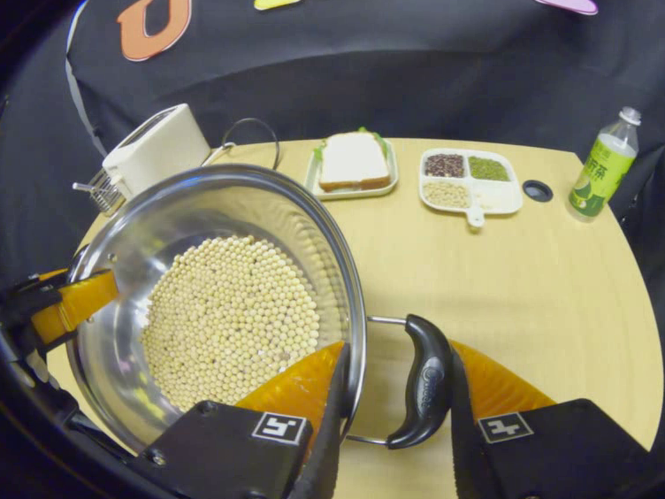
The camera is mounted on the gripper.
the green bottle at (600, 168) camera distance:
23.8 cm
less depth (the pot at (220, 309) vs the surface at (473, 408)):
The surface at (473, 408)
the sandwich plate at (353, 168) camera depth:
42.7 cm
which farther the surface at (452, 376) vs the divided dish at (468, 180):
The divided dish at (468, 180)
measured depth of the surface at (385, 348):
29.0 cm
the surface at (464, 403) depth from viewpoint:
7.7 cm
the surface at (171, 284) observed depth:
23.5 cm
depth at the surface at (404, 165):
47.1 cm
